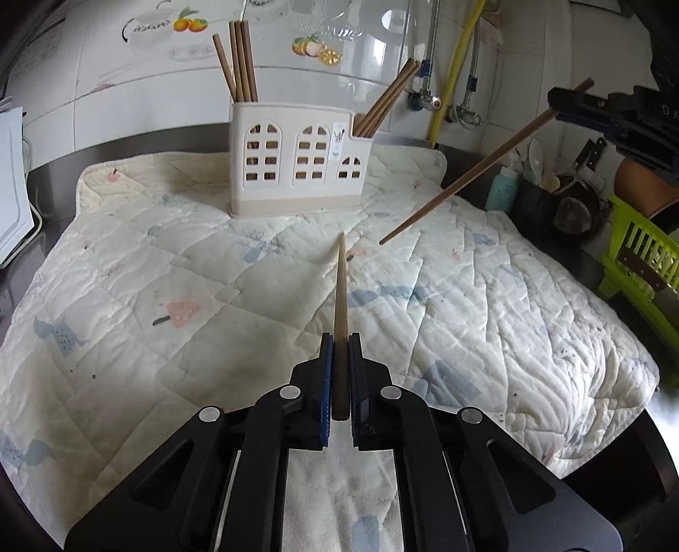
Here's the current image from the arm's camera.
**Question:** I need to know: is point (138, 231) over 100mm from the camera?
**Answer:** yes

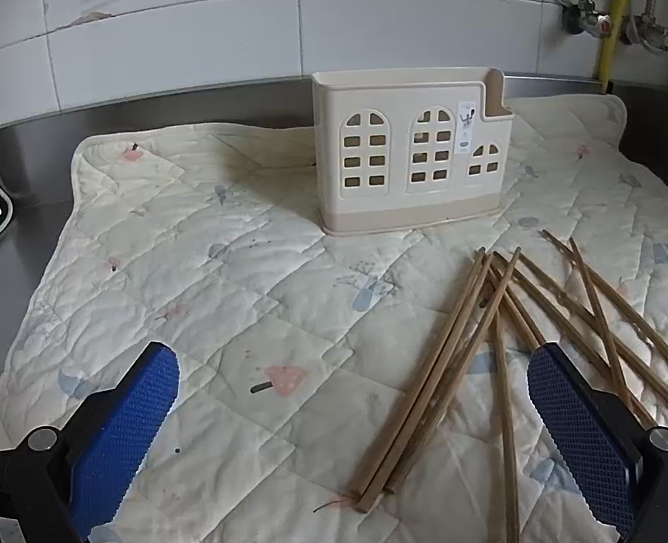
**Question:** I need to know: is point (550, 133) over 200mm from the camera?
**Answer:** yes

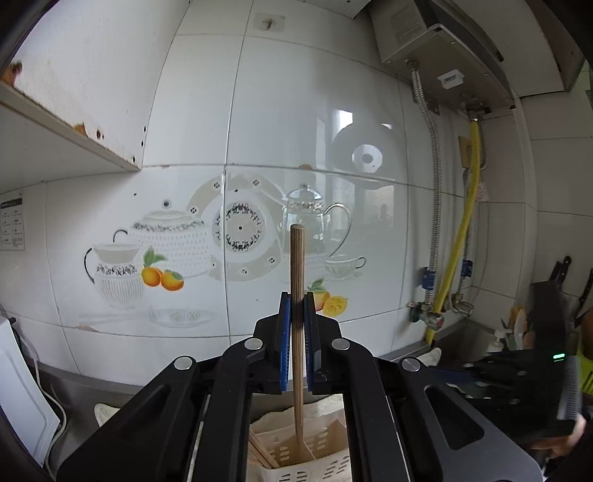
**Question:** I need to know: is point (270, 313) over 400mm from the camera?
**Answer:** no

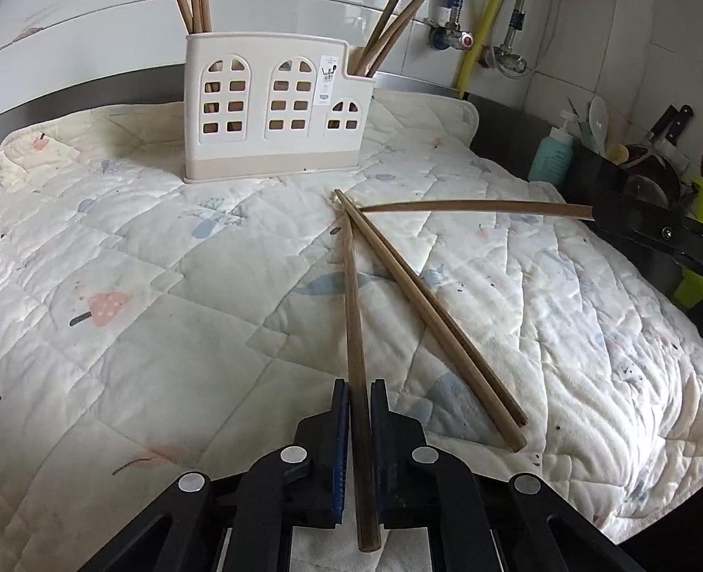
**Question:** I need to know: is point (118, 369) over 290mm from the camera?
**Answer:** no

